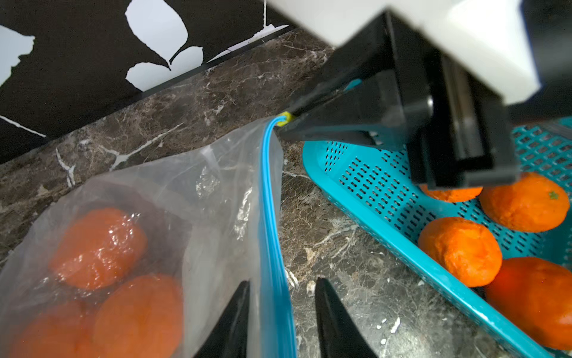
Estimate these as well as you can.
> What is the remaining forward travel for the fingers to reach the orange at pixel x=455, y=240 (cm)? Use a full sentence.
To be level with the orange at pixel x=455, y=240, the gripper must still advance 10 centimetres.
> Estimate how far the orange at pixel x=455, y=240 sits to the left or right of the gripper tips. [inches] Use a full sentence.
For the fingers to line up with the orange at pixel x=455, y=240, the hand should shift 7 inches right.
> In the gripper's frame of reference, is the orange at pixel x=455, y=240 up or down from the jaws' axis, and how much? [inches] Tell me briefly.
Shift 3 inches down.
